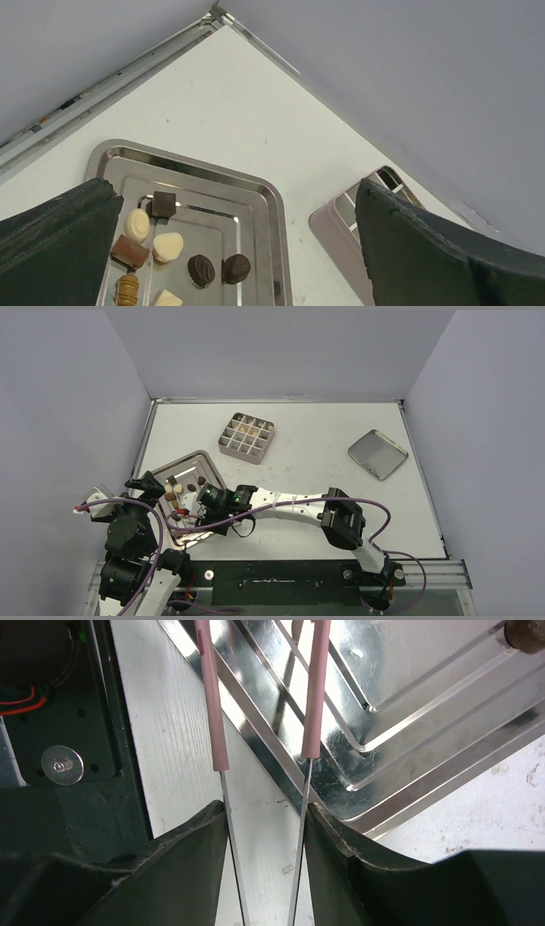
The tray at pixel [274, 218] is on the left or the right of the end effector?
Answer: Easy: right.
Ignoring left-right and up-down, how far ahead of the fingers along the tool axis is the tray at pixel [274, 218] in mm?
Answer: Still 178 mm.
